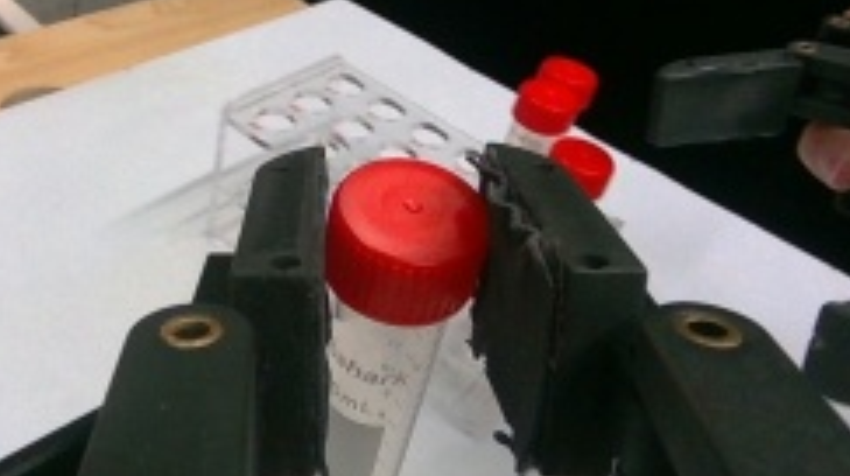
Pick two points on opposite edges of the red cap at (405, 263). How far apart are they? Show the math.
True size ≈ 1.9 cm
Endpoints: (405, 159), (405, 323)
Apparent size = 323 - 159 = 164 px
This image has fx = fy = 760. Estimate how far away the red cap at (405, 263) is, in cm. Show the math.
Distance from the camera = focal length * true size / apparent size = 760 * 1.9 / 164 = 8.8 cm
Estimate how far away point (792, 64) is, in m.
0.217
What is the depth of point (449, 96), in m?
0.500
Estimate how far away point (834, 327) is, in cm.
14.0
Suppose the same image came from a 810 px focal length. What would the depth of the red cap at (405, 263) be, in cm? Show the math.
Distance from the camera = focal length * true size / apparent size = 810 * 1.9 / 164 = 9.4 cm
